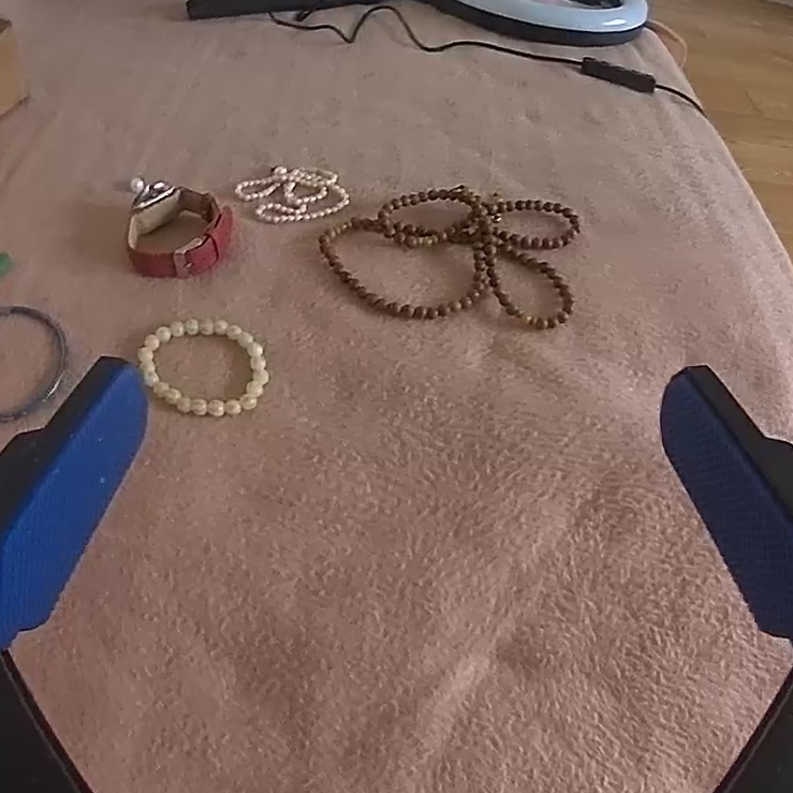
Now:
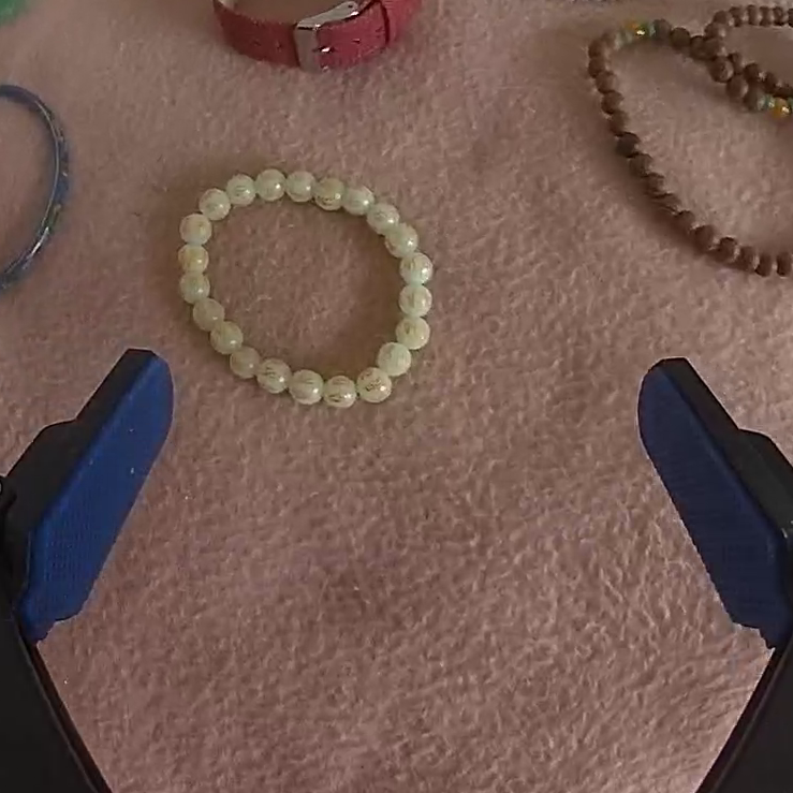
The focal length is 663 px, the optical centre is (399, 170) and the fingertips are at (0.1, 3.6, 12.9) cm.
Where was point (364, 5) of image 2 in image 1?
[204, 239]
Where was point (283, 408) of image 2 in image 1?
[207, 420]
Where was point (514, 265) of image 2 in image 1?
[301, 341]
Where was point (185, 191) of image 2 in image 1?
[134, 340]
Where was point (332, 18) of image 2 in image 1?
[190, 247]
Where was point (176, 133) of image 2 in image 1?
[121, 316]
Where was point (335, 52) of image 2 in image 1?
[194, 265]
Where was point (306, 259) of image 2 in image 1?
[202, 357]
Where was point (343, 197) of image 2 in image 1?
[214, 326]
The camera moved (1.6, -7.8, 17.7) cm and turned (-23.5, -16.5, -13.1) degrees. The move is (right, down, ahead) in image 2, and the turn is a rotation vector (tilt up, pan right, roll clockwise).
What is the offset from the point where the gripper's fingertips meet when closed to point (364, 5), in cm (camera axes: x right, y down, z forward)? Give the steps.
Match in image 1: (204, 239)
Lens distortion: too large to triangulate
Depth: about 17.6 cm
Right of the camera = (x - centre x) * depth / focal length = (364 - 399) * 17.6 / 663 = -0.9 cm
Down from the camera = (y - centre y) * depth / focal length = (5 - 170) * 17.6 / 663 = -4.4 cm
Offset = (right, down, depth) - fingertips = (-0.9, -4.4, 17.6) - (0.1, 3.6, 12.9) = (-1.0, -8.0, 4.7) cm
Between the fingers? no
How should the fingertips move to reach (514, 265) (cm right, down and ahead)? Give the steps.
Match in image 1: (301, 341)
Lens distortion: small
Corrected for the turn = (301, 341) rotated by (23.5, 16.5, 13.1) degrees = (490, 61)
Disparity in y = 61 - 265 = -204 px
Pixels from centre = 61 - 170 = -109 px
Depth = (focal length * move down - pixels from centre * move ahead) / disparity = (663 * (-7.8) - (-109) * 17.7) / (-204) = (-5171.4 - (-1929.3)) / (-204) = -3242.1 / (-204) = 15.9 cm
Right of the camera = (x - centre x) * depth / focal length = (514 - 399) * 15.9 / 663 = 2.8 cm
Down from the camera = (y - centre y) * depth / focal length = (265 - 170) * 15.9 / 663 = 2.3 cm
Offset = (right, down, depth) - fingertips = (2.8, 2.3, 15.9) - (0.1, 3.6, 12.9) = (2.7, -1.3, 3.0) cm
Between the fingers? no
